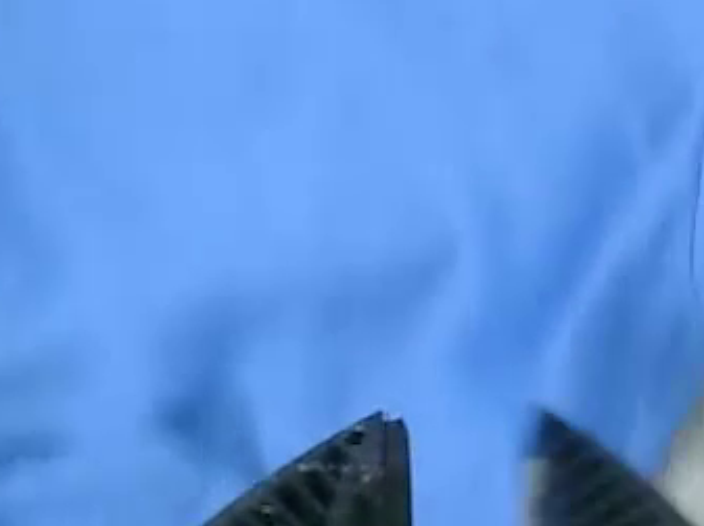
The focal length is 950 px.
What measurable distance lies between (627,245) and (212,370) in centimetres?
9.2

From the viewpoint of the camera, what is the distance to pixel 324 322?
0.665ft

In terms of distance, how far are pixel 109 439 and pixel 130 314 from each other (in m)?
0.027

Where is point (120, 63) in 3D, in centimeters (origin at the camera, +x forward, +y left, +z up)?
(20.7, 4.8, 4.1)

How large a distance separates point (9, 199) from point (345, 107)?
2.89 inches

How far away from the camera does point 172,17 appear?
206 mm

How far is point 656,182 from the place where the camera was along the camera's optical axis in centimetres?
19.3

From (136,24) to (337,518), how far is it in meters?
0.131

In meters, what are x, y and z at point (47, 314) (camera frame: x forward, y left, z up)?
(0.211, 0.064, -0.011)

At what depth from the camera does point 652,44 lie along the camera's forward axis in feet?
0.631

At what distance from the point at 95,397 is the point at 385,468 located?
0.103 metres

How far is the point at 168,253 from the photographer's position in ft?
0.679

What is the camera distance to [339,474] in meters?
0.121

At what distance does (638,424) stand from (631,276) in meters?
0.031

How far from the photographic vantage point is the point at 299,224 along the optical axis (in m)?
0.203

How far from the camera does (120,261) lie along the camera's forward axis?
209 mm

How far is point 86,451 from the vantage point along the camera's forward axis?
0.210 metres

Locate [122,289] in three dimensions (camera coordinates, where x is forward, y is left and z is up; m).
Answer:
(0.209, 0.048, -0.006)
